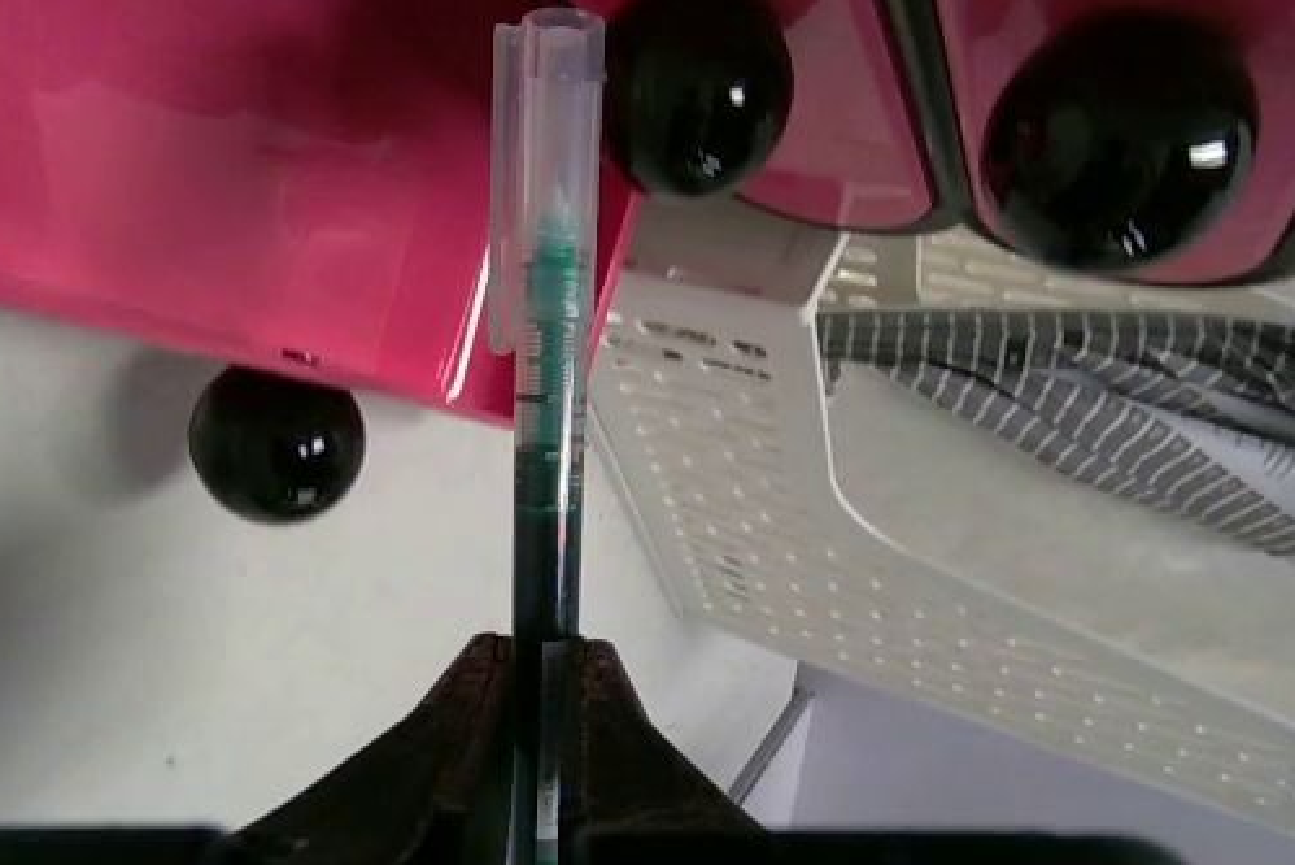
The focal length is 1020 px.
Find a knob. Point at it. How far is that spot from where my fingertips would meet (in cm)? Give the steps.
Where the fingertips would meet: at (543, 660), depth: about 14.9 cm
Knob: at (1122, 133), depth: about 11.5 cm
Ahead = object depth - fingertip depth = 11.5 - 14.9 = -3.4 cm
Right of the fingertips: about 6.7 cm
Down from the fingertips: about -6.3 cm
Distance = sqrt(ahead^2 + right^2 + down^2) = sqrt((-3.4)^2 + 6.7^2 + (-6.3)^2) = 9.8 cm
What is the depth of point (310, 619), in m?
0.26
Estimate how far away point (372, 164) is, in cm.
21.0
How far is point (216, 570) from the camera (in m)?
0.23
